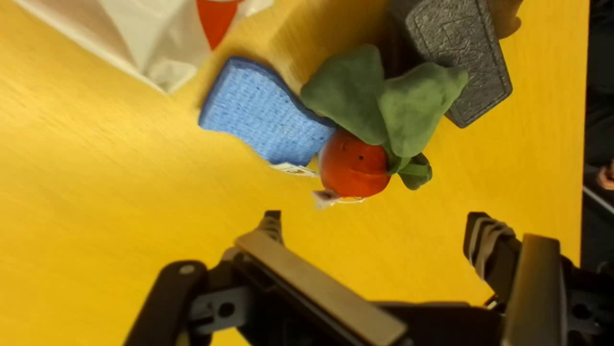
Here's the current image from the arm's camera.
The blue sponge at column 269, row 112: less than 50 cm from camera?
Yes
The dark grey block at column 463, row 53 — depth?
It's roughly 24.4 cm from the lens.
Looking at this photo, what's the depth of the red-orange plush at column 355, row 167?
Roughly 29.6 cm from the viewpoint.
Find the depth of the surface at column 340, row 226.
About 44.6 cm.
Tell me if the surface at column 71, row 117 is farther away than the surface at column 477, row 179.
No
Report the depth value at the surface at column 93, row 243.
The depth is 35.6 cm.
